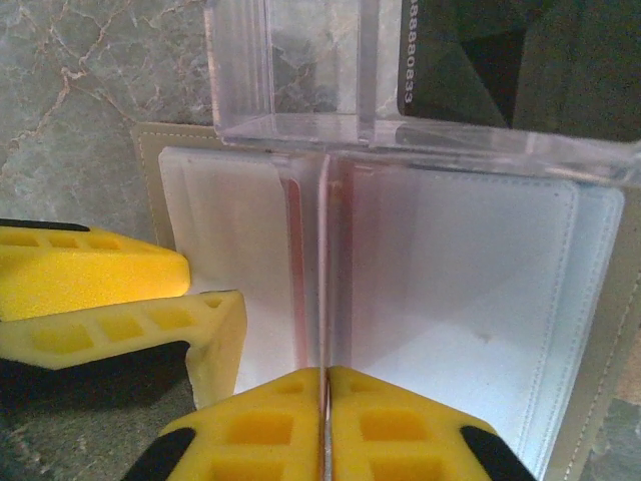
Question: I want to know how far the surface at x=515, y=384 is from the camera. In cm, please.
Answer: The surface at x=515, y=384 sits about 10.8 cm away.

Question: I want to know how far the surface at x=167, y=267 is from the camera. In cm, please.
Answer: The surface at x=167, y=267 sits about 14.0 cm away.

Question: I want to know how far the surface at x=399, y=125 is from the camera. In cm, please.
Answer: The surface at x=399, y=125 sits about 10.4 cm away.

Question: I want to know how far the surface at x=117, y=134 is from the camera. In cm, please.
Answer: The surface at x=117, y=134 sits about 15.3 cm away.

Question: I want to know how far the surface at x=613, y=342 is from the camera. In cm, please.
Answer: The surface at x=613, y=342 sits about 9.8 cm away.

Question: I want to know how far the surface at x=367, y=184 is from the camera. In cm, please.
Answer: The surface at x=367, y=184 sits about 10.8 cm away.

